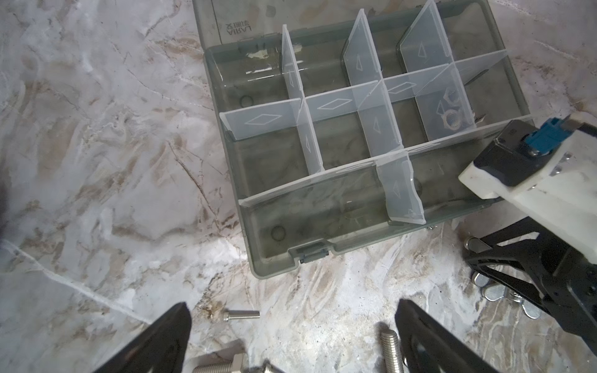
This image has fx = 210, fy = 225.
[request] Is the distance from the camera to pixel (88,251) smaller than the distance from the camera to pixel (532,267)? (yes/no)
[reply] no
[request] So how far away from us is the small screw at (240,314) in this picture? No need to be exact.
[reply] approx. 211 mm
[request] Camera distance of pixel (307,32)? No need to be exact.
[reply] approx. 206 mm
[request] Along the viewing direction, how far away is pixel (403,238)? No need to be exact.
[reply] approx. 235 mm
